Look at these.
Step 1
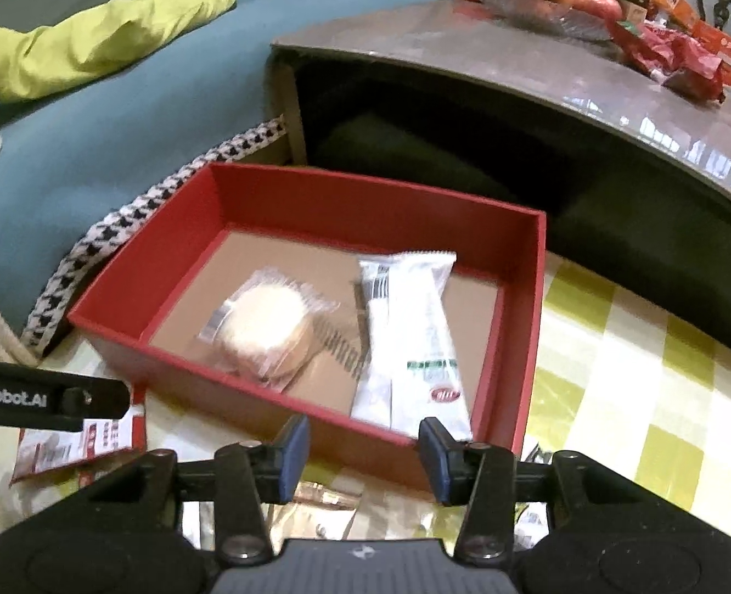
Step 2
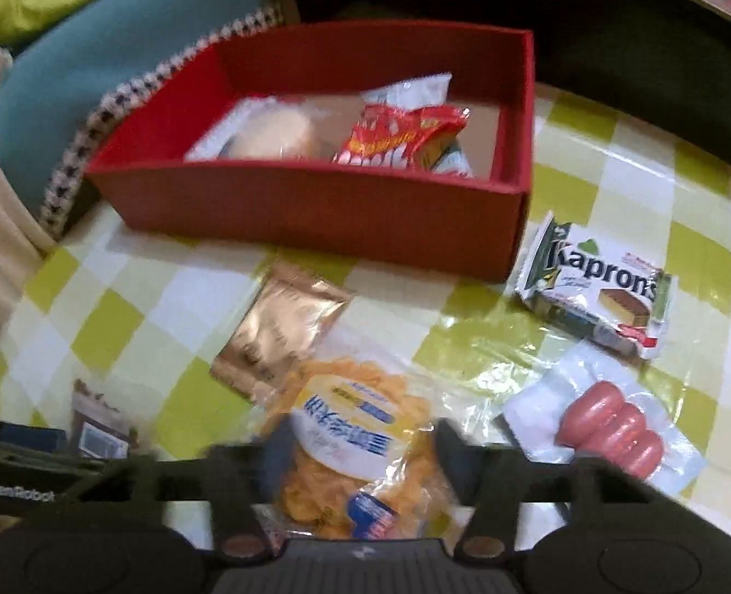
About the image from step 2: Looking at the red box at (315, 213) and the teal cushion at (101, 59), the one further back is the teal cushion.
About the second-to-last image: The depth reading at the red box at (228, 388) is 19.4 centimetres.
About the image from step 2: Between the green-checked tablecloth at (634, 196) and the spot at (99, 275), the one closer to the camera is the green-checked tablecloth at (634, 196).
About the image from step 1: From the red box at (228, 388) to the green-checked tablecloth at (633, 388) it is 26.8 centimetres.
